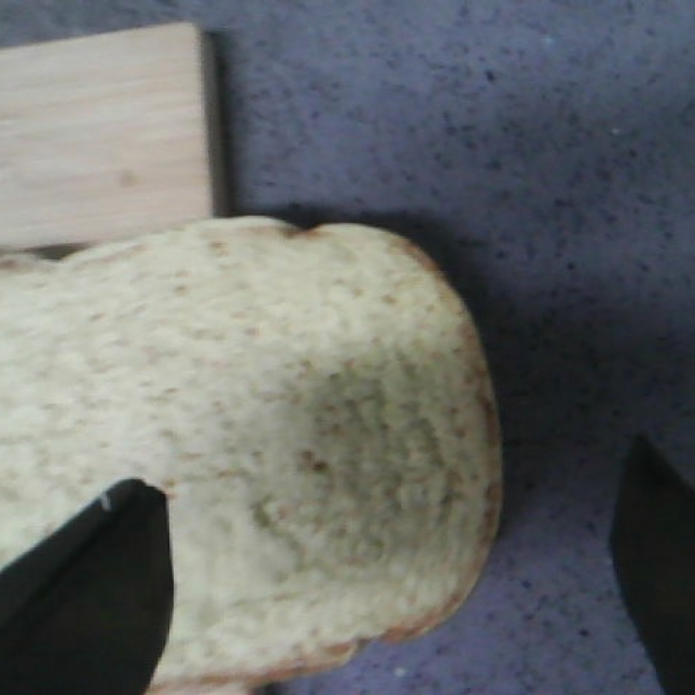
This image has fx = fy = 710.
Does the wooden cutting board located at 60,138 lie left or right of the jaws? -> left
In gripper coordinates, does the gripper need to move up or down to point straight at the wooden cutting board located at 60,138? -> up
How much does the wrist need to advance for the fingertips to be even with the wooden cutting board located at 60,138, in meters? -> 0.113
